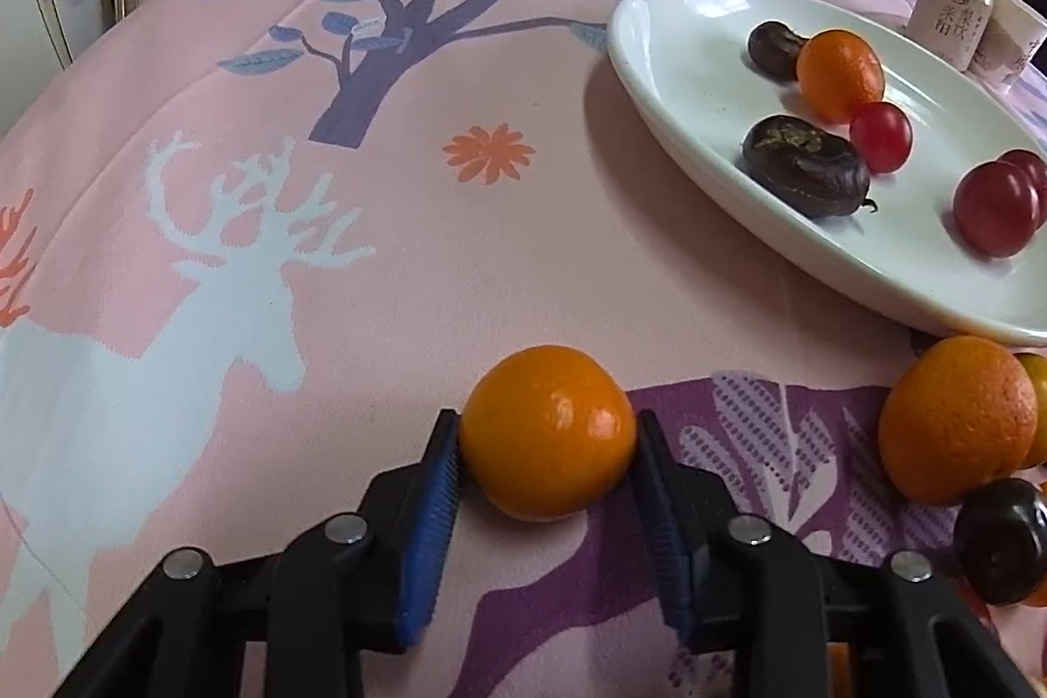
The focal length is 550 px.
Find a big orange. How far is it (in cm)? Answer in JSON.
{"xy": [545, 426], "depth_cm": 10.0}
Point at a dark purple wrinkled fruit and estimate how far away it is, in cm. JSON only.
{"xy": [992, 511], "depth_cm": 8.5}
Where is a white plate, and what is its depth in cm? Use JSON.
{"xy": [675, 35], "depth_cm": 23.6}
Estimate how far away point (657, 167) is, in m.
0.20
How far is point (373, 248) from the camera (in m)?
0.16
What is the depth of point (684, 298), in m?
0.16
